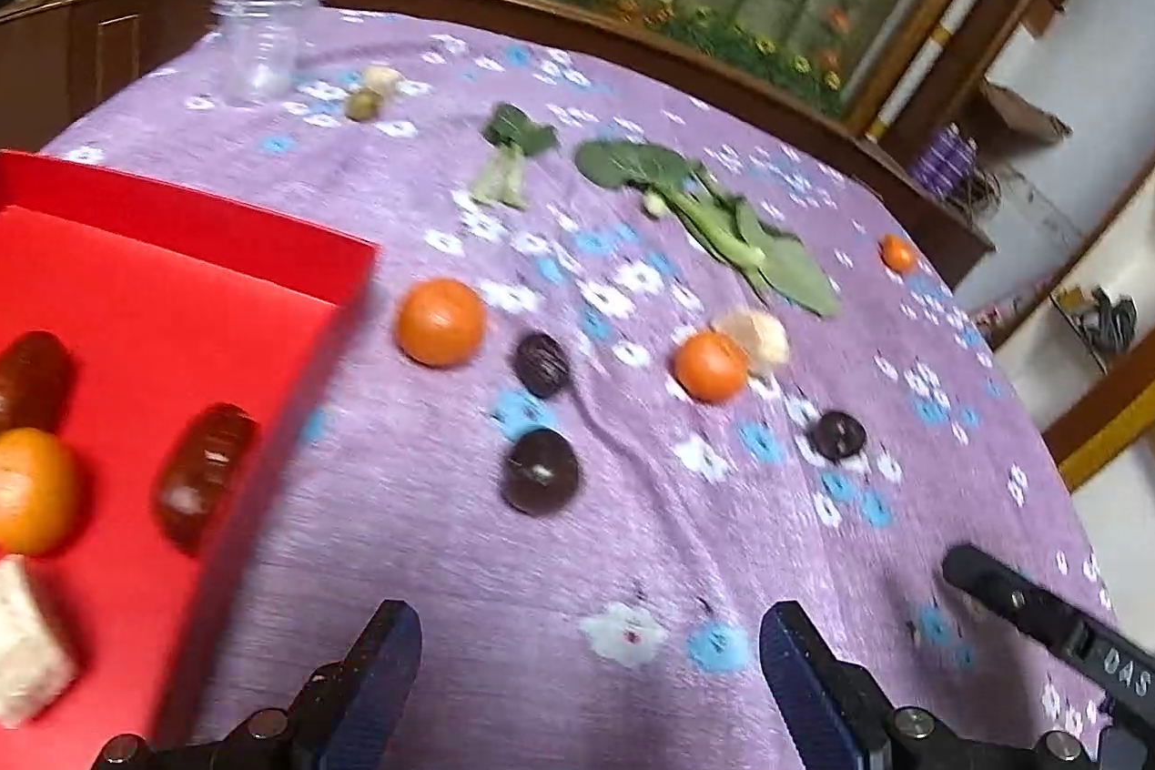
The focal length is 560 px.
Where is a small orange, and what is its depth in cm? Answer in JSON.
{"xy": [896, 253], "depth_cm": 50.1}
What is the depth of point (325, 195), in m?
0.239
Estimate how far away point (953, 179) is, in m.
1.197
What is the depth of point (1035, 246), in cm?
121.8
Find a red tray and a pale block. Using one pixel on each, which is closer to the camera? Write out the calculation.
Red tray: at (167, 274), depth ≈ 17.0 cm
Pale block: at (758, 338), depth ≈ 25.5 cm
Compare the depths: 17.0 < 25.5
Closer: red tray
